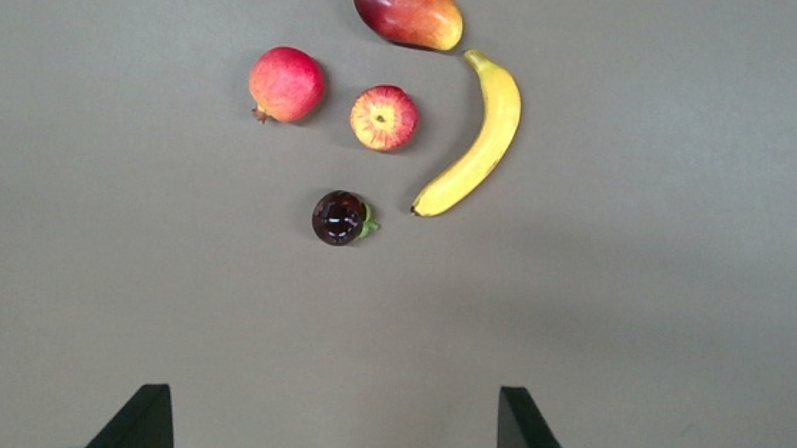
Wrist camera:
Input: Does the apple measure less than 30 millimetres from side to side?
A) No
B) Yes
Output: A)
Input: Estimate the camera's range to the banana.
A) 307 millimetres
B) 600 millimetres
C) 157 millimetres
D) 80 millimetres
Output: B)
Input: Distance of the apple from the lens?
A) 574 millimetres
B) 1214 millimetres
Output: A)
